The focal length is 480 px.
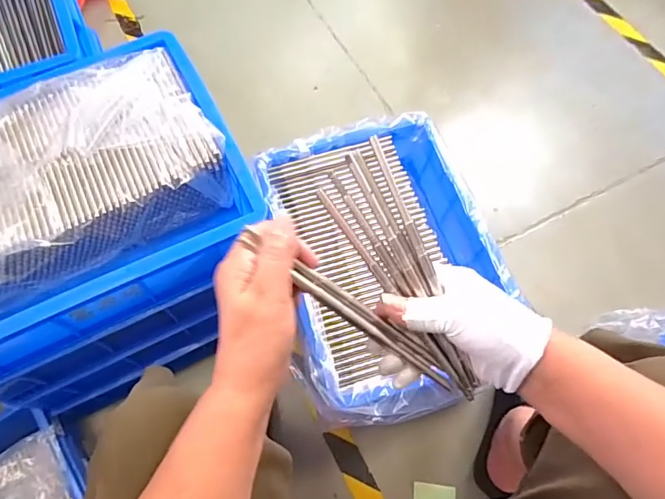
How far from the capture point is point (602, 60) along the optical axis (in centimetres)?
113.0

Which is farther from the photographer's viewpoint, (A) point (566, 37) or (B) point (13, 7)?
(A) point (566, 37)

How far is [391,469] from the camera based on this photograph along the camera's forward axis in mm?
793

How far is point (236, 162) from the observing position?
0.532m

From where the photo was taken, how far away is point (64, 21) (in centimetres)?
60.1

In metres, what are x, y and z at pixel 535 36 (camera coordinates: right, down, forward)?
(0.462, -0.488, 1.140)

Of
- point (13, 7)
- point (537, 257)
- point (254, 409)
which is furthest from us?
point (537, 257)

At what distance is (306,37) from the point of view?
1141mm

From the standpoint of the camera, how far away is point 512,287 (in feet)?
2.348

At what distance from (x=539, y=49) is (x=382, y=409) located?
0.931 m

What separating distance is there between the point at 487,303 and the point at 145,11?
114.5 centimetres

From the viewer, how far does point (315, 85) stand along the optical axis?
1097 millimetres

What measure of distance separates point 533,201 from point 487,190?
0.096 m

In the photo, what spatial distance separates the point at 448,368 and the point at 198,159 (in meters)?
0.343

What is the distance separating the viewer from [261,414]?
0.333 metres

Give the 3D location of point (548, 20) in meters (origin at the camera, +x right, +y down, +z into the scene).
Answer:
(0.492, -0.527, 1.149)

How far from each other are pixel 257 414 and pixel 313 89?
2.968 feet

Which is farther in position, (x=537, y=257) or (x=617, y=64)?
(x=617, y=64)

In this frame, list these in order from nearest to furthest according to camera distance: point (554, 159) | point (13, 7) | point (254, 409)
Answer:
point (254, 409) → point (13, 7) → point (554, 159)

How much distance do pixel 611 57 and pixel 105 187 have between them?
3.702 feet

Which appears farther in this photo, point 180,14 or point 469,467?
point 180,14

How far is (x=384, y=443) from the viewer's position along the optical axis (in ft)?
2.648

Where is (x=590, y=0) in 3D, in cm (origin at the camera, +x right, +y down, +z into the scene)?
(60.8, -59.1, 119.3)
